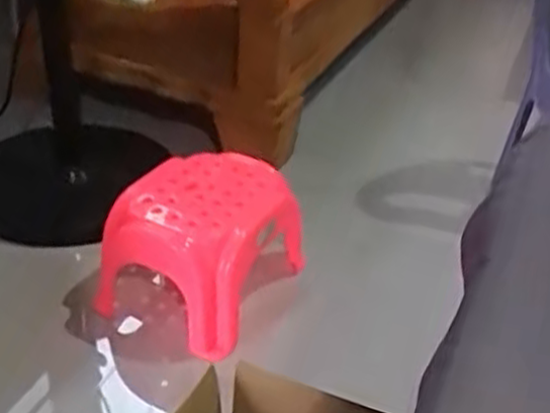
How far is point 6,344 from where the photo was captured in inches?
63.12

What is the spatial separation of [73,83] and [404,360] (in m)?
1.026

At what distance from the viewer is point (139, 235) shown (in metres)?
1.101

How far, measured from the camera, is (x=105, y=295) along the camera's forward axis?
127.4 centimetres

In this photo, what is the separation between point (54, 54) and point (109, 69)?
220 millimetres

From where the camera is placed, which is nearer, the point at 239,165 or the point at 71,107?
the point at 239,165

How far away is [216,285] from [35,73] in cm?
70.1

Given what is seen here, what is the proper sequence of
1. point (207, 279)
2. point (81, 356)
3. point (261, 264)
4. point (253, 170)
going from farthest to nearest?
point (81, 356) → point (261, 264) → point (253, 170) → point (207, 279)

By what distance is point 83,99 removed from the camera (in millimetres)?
1790

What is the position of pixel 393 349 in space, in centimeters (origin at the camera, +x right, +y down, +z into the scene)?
(29.6, 35.7, 189.8)

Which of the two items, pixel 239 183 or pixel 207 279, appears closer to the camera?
pixel 207 279

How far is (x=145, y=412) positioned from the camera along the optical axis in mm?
1888

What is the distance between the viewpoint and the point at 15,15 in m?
1.791

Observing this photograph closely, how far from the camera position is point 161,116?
68.54 inches

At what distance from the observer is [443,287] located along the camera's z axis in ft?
5.408

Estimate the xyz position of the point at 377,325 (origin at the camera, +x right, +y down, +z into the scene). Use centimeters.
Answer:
(25.6, 29.7, 190.1)

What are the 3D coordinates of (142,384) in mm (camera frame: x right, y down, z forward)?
(-222, 297, 1278)

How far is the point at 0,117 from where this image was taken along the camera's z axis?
167.2 centimetres

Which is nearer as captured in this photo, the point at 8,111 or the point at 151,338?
the point at 151,338

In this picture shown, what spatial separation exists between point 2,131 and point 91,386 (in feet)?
2.072

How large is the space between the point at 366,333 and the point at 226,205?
0.876m

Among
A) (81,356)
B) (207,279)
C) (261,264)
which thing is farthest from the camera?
(81,356)

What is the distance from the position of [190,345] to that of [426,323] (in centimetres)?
73.8
